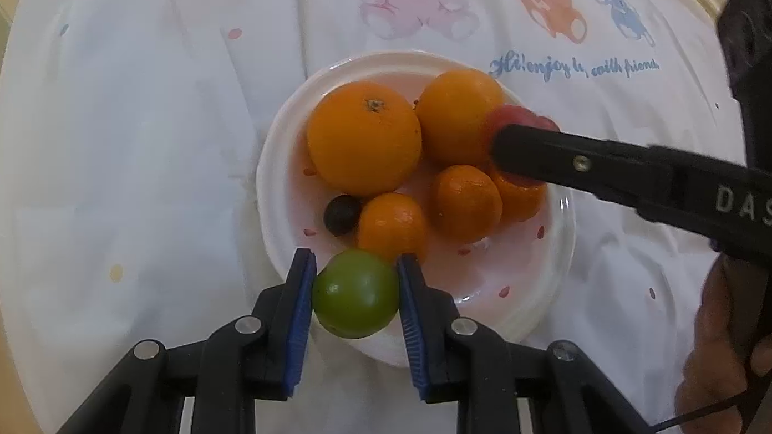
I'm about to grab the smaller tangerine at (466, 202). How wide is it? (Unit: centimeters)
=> 4.1
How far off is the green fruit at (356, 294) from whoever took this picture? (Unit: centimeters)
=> 10.4
